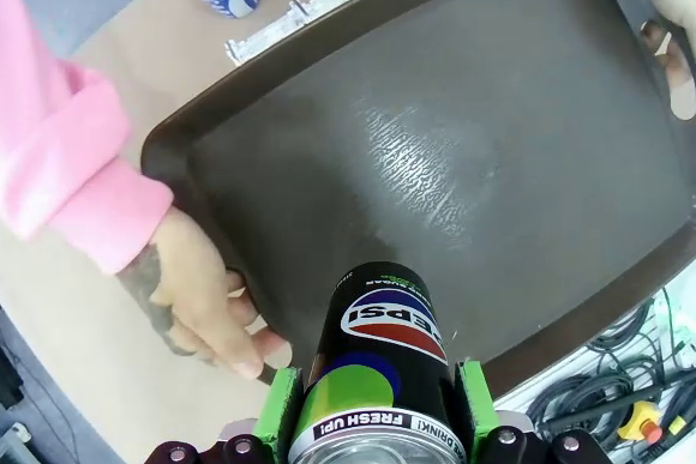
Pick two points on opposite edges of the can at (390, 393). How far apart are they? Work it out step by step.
True span ≈ 4.4 cm
Edges: (304, 398), (451, 391)
Span in pixels = √((451 − 304)² + (398 − 391)²) = 147 px
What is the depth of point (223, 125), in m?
0.278
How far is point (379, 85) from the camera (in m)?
0.265
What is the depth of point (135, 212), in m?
0.215
